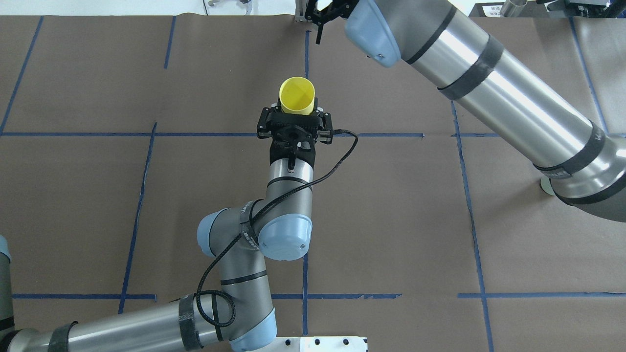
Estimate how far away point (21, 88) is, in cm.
93.6
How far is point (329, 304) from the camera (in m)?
0.750
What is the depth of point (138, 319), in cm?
49.7
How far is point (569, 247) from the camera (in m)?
0.797
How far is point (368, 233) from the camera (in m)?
0.805
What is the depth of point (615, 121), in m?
0.924
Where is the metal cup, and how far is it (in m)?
(511, 9), 1.077 m
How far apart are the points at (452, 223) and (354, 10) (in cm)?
60.5
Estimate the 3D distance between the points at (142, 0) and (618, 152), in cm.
138.5
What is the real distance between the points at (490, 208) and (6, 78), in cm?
132.9
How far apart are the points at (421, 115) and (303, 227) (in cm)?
57.7
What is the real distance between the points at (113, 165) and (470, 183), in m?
0.898
